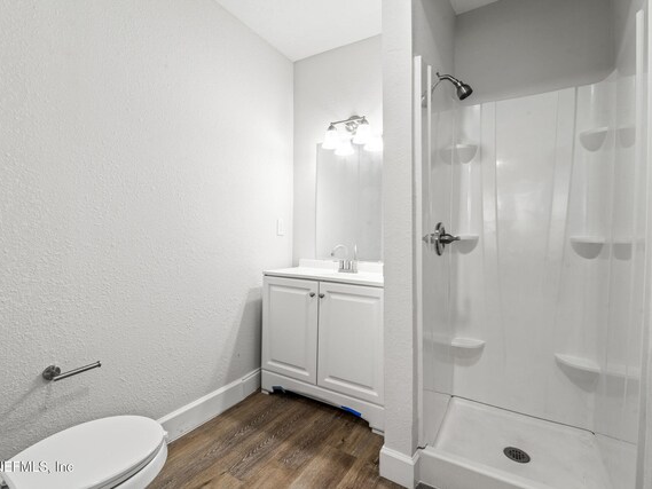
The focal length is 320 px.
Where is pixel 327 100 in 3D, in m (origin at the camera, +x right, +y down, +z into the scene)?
(0.00, -1.10, 2.45)

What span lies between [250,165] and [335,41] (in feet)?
3.62

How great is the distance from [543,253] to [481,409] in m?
0.97

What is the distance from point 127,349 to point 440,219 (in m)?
1.66

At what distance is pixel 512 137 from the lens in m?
1.89

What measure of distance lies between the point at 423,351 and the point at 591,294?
102cm

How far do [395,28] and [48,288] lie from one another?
177cm

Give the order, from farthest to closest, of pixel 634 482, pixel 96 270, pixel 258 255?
pixel 258 255 → pixel 96 270 → pixel 634 482

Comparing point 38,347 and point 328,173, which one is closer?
point 38,347

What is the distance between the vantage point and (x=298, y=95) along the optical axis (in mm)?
2587

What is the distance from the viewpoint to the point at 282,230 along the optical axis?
2.51m

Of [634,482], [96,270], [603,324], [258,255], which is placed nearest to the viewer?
[634,482]

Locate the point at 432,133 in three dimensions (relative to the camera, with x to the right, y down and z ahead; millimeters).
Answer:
(491, -515, 1509)

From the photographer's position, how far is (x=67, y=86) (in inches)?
49.4

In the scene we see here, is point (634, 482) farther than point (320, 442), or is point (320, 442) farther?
point (320, 442)

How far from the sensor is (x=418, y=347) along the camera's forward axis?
141 centimetres

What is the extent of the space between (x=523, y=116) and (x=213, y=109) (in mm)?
1795

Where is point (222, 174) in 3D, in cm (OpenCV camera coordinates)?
(-65, -44, 198)

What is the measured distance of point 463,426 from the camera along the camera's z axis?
1750 millimetres

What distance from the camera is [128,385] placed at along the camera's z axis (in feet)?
4.89

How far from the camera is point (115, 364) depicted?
1.44 metres

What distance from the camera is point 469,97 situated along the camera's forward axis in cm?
202

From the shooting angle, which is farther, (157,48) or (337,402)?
(337,402)
